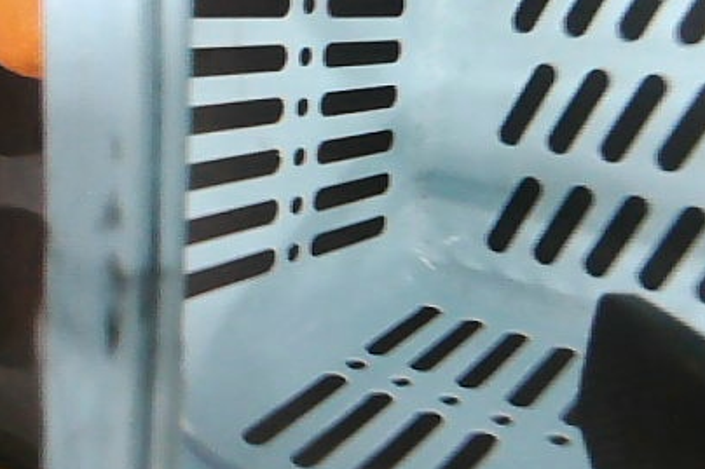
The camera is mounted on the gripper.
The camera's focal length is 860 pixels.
(1) How deep is the basket relative to the fingertips, in the gripper's pointing direction, in inches? Use a full sentence.
Solution: Counting only the direction the gripper points, the basket is ahead of the jaw tips by 7.5 inches.
(2) Which way to the basket from the tool tip, left or right? Use a full sentence.
Solution: The basket lies to the gripper's right.
